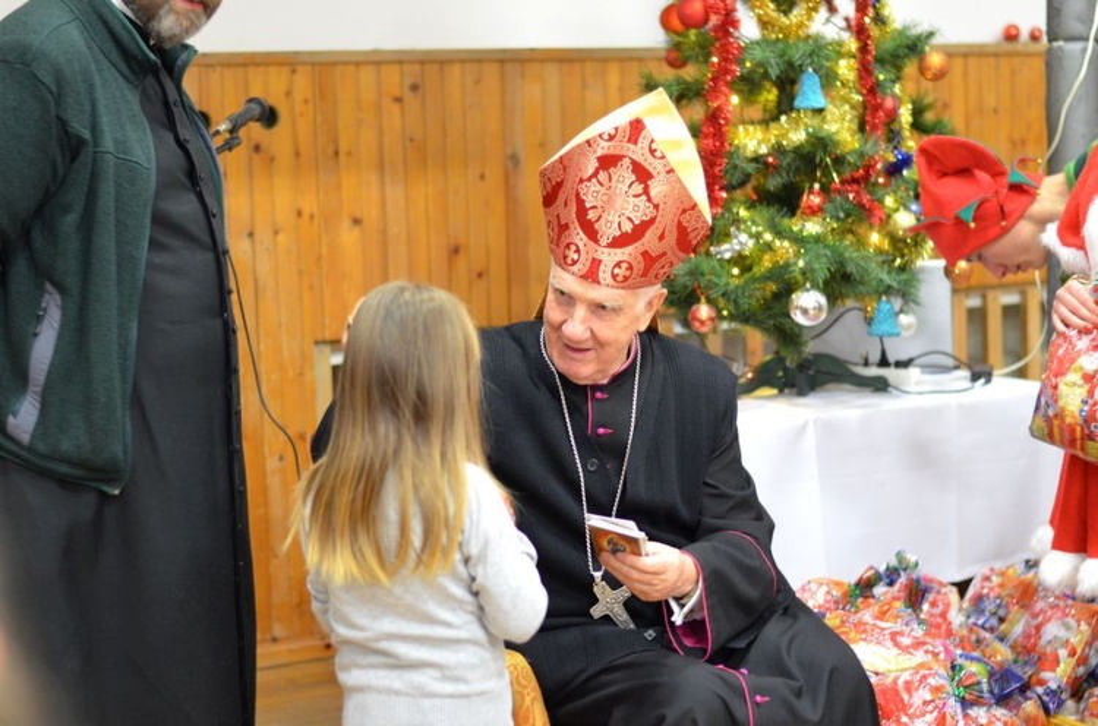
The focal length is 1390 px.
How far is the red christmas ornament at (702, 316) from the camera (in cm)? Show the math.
Edge pixels: (702, 301), (702, 334)
Actual size ≈ 8.3 cm
Size in pixels = 334 - 301 = 33 px
Depth = focal length · actual size / size in pixels = 1390 · 8.3 / 33 = 349.6 cm
